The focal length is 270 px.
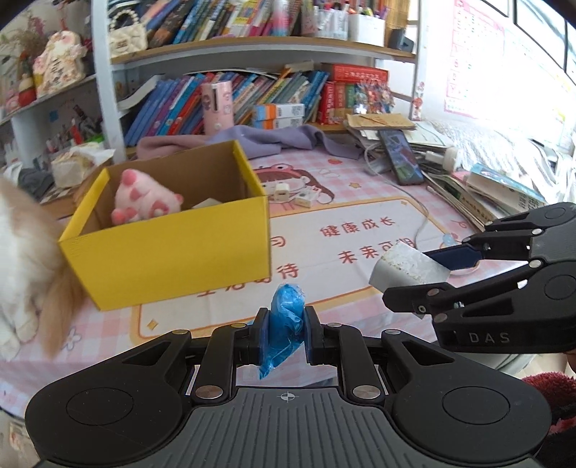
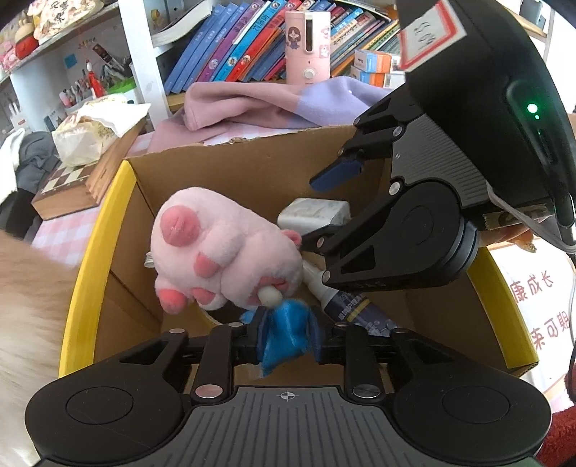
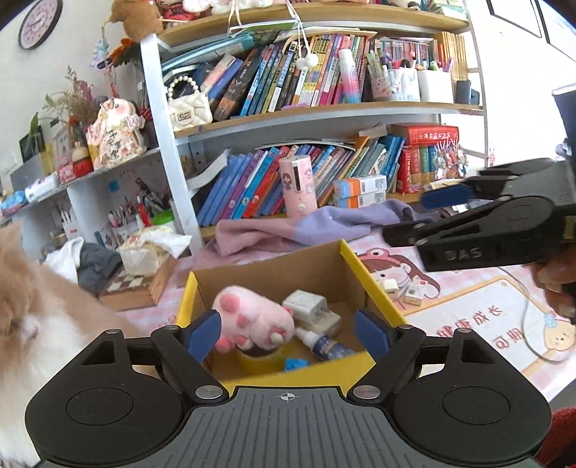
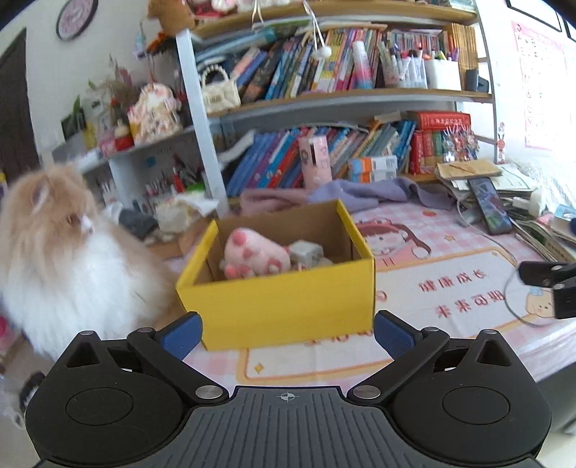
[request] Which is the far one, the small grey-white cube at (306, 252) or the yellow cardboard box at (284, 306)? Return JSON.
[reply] {"value": "small grey-white cube"}
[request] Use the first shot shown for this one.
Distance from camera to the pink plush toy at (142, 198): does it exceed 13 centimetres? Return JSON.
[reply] {"value": true}
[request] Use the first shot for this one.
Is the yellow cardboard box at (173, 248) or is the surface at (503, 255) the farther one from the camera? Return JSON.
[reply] {"value": "yellow cardboard box at (173, 248)"}
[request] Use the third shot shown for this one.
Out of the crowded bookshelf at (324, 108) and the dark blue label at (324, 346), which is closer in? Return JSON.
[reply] {"value": "dark blue label"}
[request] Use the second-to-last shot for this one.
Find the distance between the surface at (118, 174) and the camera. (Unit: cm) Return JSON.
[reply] {"value_cm": 85.3}
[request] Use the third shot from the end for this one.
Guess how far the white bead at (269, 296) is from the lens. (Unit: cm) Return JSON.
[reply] {"value_cm": 16.1}
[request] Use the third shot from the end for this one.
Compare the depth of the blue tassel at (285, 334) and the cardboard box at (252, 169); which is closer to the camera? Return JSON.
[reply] {"value": "blue tassel"}
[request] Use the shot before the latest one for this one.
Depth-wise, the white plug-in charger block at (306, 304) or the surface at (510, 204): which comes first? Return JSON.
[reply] {"value": "surface at (510, 204)"}
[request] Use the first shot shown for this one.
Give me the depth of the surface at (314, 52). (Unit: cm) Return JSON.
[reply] {"value_cm": 77.2}
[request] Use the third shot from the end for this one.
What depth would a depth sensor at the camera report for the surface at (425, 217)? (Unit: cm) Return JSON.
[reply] {"value_cm": 9.9}
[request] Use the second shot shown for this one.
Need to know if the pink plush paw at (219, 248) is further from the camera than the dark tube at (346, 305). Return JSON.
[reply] {"value": false}
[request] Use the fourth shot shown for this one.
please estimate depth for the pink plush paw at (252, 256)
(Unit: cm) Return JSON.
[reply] {"value_cm": 39.9}
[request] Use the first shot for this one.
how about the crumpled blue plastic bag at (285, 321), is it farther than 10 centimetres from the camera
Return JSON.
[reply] {"value": true}
